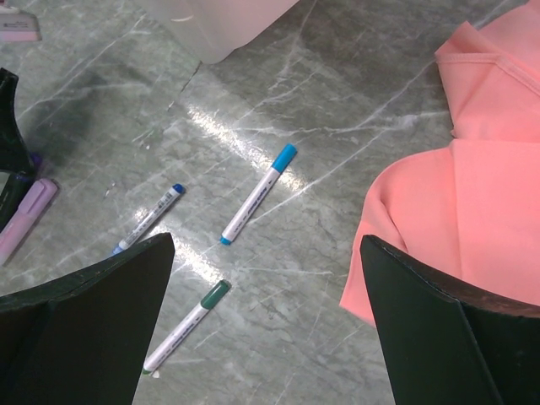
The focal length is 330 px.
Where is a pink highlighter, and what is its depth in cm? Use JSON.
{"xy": [40, 194], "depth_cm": 38.3}
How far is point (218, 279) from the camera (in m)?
0.34
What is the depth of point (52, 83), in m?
0.42
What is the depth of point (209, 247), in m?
0.35
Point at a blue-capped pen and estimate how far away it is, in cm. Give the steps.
Position in the image: (288, 153)
Edges: (223, 243), (293, 146)
Apparent size = sqrt((293 - 223)**2 + (243 - 146)**2) = 120 px
Actual size ~ 12.3 cm
Distance = focal length * actual size / apparent size = 330 * 12.3 / 120 = 33.8 cm
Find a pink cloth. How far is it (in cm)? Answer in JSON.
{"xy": [456, 206], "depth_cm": 26.6}
